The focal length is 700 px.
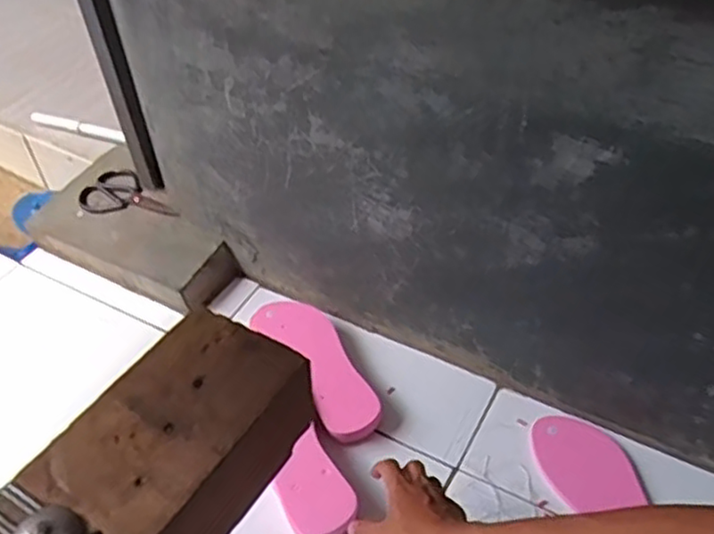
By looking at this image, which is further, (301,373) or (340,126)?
(340,126)

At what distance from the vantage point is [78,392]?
3.242 feet

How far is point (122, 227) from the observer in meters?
1.089

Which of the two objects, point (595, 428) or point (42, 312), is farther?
point (42, 312)

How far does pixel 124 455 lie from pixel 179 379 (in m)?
0.033

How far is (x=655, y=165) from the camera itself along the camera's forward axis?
60.9 cm

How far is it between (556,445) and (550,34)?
0.484 meters

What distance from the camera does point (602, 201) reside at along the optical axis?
659mm

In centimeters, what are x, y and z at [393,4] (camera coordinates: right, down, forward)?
(3.4, -24.3, 64.5)

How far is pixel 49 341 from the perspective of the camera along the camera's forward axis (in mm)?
1042

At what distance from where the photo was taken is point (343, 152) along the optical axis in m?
0.806

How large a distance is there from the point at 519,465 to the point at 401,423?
153 millimetres

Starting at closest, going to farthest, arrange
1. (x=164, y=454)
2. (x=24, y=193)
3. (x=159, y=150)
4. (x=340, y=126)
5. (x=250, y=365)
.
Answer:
(x=164, y=454) < (x=250, y=365) < (x=340, y=126) < (x=159, y=150) < (x=24, y=193)

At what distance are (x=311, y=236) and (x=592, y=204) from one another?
39.4 cm

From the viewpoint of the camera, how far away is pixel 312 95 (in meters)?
0.778

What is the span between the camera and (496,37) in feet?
2.015

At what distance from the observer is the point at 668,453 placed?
81.0 cm

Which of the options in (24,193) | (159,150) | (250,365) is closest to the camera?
(250,365)

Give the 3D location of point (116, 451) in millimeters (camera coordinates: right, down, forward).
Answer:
(-79, 61, 231)

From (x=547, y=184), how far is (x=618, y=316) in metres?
0.167

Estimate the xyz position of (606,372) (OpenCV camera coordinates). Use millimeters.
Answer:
(283, 119, 790)

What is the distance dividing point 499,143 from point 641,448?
1.347 feet

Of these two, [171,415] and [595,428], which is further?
[595,428]
